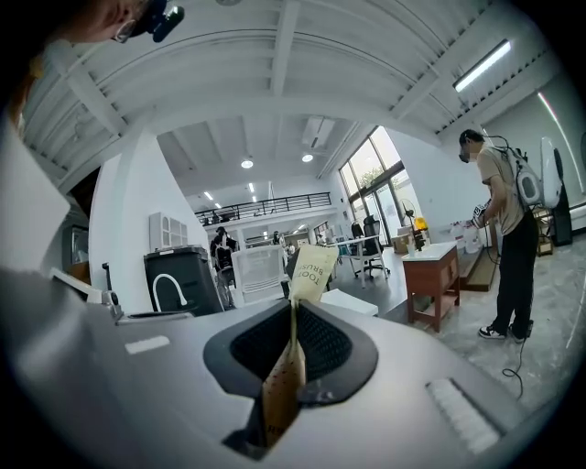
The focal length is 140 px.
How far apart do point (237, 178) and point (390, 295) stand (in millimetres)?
7024

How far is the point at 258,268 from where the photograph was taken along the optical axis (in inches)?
44.61

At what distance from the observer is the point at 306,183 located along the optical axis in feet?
23.739

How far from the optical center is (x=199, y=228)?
3.670m

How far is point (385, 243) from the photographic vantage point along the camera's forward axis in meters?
4.595

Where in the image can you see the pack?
(307, 274)

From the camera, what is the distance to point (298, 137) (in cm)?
516.0

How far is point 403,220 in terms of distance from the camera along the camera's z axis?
3.775m

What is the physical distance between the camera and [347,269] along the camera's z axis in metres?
3.262

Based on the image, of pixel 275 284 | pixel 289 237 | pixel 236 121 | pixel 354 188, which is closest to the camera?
pixel 275 284

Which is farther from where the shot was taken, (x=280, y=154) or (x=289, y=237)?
(x=289, y=237)

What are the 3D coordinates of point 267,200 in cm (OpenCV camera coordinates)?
(-139.6, -160.9, 682.0)

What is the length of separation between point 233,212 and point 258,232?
1651mm

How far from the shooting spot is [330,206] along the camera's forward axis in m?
6.968

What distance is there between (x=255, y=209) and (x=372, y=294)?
20.733 ft

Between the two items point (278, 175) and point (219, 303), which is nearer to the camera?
point (219, 303)

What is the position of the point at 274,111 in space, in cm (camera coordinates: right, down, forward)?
(-22.9, -130.9, 120.4)

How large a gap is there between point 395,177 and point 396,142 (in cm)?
112.4
